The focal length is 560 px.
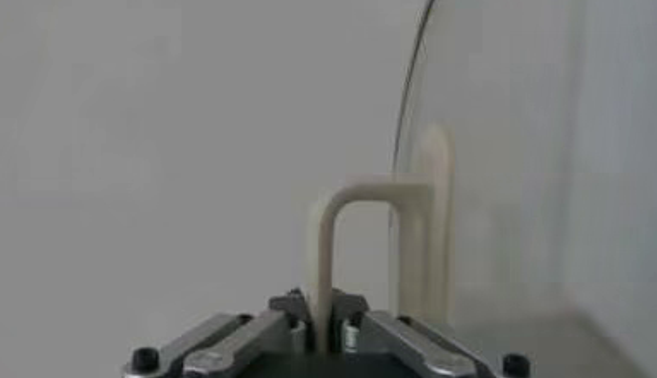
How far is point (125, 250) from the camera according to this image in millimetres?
536

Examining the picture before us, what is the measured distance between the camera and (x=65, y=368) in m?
0.555

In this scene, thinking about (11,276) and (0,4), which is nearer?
(0,4)

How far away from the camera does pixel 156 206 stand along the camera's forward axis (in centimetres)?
53.0

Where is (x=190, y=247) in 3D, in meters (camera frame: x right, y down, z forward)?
(-0.133, 0.056, 0.537)

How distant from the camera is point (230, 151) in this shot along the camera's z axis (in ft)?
1.714

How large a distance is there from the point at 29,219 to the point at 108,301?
11.0cm

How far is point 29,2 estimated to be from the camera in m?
0.496

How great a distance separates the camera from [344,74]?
0.514m

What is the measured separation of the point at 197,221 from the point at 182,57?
0.155m

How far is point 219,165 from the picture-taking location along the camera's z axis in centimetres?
52.4

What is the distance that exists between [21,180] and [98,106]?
4.15 inches

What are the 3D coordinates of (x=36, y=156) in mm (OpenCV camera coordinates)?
(-279, -31, 518)

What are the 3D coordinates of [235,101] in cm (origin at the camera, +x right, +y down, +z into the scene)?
(-8.7, -8.1, 51.5)

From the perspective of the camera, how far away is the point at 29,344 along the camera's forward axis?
1.803 feet

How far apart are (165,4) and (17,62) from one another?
0.497 ft

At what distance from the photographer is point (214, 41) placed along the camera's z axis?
1.656 ft

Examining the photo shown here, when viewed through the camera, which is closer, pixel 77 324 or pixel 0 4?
pixel 0 4

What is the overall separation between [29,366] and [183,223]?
0.219m

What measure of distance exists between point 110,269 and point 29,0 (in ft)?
0.866
